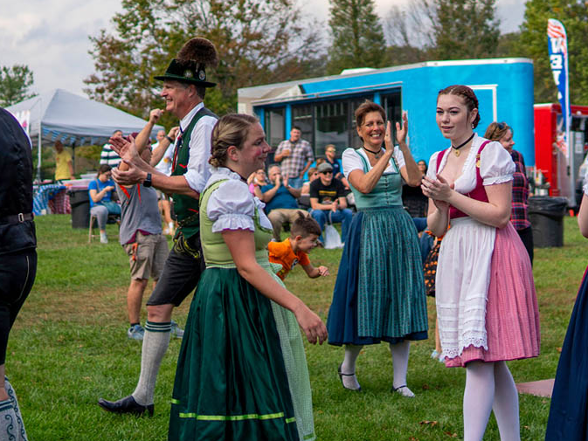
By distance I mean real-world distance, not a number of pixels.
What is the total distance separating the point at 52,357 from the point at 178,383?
12.4ft

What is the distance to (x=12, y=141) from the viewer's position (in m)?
3.75

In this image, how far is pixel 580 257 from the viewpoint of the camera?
13.3m

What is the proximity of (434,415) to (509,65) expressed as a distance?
1239cm

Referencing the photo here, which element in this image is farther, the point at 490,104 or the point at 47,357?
the point at 490,104

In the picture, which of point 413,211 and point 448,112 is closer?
point 448,112

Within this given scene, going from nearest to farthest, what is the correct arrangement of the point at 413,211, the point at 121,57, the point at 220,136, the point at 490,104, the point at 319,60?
the point at 220,136, the point at 413,211, the point at 490,104, the point at 121,57, the point at 319,60

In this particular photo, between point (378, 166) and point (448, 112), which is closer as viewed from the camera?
point (448, 112)

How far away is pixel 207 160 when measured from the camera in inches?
185

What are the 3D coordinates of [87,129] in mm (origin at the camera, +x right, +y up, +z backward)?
(-5980, 2636, -24016)

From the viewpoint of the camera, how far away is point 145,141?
5.69 metres

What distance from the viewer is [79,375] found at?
6.42 meters

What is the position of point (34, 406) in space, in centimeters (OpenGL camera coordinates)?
(-174, -125, -553)

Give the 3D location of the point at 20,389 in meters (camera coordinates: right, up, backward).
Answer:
(-1.96, -1.22, -5.93)

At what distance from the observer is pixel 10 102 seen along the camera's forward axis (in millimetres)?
74530

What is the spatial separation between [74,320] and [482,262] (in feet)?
19.5

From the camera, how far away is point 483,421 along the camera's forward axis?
4100 mm

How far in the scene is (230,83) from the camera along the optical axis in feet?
114

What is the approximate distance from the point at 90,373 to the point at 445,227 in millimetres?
3460

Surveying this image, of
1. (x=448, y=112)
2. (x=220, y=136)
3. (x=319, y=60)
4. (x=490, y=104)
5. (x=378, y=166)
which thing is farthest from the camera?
(x=319, y=60)

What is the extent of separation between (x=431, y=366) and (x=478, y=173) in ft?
9.83

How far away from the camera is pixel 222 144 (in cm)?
358

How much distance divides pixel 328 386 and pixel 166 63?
2734 centimetres
